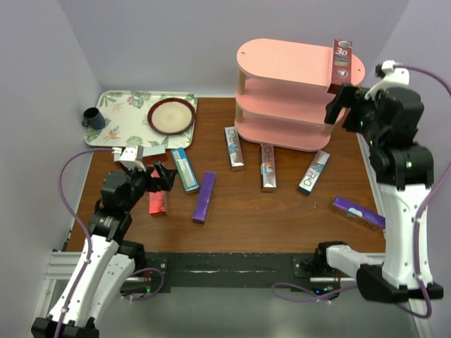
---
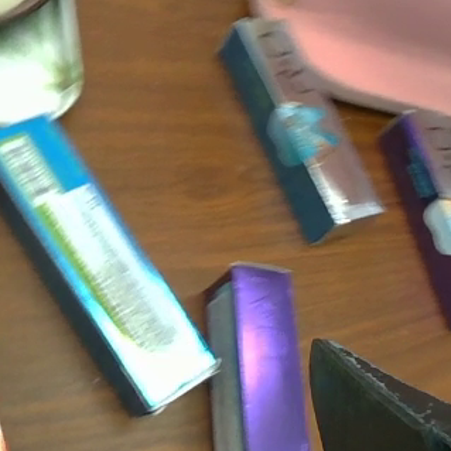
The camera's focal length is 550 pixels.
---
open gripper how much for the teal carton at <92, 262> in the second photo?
5.9 centimetres
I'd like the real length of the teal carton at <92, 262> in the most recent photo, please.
18.7 centimetres
